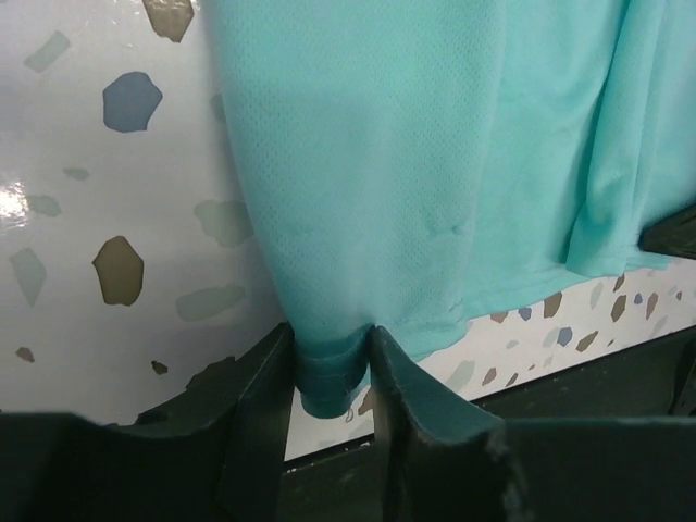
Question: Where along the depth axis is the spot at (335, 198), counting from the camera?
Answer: Approximately 126 mm

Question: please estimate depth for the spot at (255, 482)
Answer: Approximately 80 mm

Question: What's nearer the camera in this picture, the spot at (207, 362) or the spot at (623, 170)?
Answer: The spot at (207, 362)

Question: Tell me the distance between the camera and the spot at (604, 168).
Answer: Approximately 183 mm

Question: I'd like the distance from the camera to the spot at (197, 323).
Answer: Approximately 133 mm

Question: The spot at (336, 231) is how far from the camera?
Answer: Approximately 129 mm

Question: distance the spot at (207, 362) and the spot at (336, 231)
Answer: Approximately 62 mm

